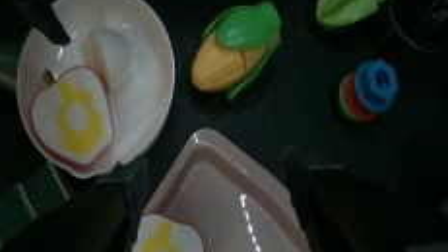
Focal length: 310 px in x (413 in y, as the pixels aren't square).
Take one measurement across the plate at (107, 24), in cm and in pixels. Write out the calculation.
Real span ≈ 11.6 cm
Opposite edges: (19, 105), (171, 54)
Span in the image = √((171 - 19)² + (105 - 54)²) = 160 px
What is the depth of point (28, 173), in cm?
23.7
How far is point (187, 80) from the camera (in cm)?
27.2
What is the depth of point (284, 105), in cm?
27.4
